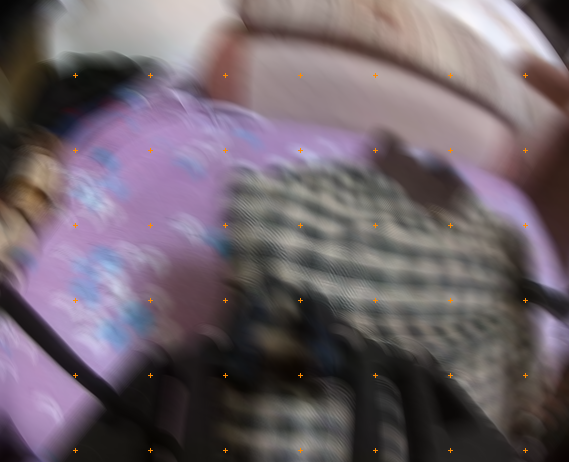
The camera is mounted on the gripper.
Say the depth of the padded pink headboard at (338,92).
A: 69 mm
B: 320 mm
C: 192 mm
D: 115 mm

B

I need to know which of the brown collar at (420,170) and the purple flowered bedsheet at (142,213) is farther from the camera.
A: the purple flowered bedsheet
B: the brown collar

B

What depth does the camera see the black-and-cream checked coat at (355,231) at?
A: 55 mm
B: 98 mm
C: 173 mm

C

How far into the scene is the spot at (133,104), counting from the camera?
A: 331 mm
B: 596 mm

A

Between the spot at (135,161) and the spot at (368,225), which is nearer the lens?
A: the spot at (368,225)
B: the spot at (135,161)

A

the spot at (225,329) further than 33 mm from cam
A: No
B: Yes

B

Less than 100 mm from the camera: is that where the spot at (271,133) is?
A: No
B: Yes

A

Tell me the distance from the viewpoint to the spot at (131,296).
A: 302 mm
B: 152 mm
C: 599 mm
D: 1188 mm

B

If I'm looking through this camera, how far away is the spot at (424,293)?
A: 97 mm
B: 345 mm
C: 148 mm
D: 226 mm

C

